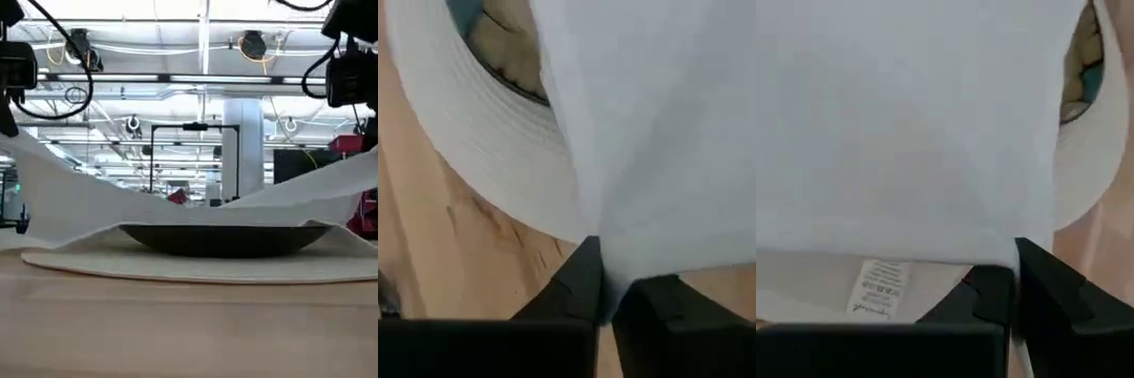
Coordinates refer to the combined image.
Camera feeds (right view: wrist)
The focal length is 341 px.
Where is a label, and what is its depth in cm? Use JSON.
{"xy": [879, 289], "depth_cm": 19.8}
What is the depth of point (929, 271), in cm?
21.6
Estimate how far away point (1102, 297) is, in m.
0.066
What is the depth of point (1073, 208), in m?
0.298
